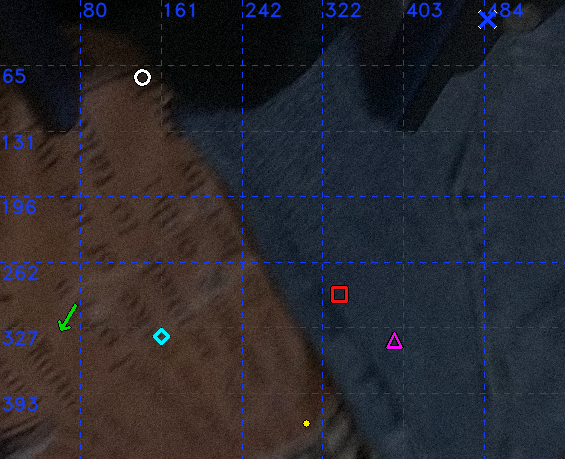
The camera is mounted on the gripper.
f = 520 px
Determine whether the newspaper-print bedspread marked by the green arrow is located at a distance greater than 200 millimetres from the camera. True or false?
False
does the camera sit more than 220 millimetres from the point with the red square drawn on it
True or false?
False
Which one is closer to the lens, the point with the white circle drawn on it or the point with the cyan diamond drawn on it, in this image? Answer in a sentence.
Comparing the point with the white circle drawn on it and the point with the cyan diamond drawn on it, the smaller distance from the camera belongs to the point with the white circle drawn on it.
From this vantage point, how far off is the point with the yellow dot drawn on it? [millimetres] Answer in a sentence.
From the look of it, the point with the yellow dot drawn on it is 189 millimetres from the camera.
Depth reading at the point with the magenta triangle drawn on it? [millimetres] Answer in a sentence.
Looking through the camera, the point with the magenta triangle drawn on it is about 146 millimetres away.
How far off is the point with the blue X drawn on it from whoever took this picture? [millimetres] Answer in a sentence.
The camera is separated from the point with the blue X drawn on it by 76 millimetres.
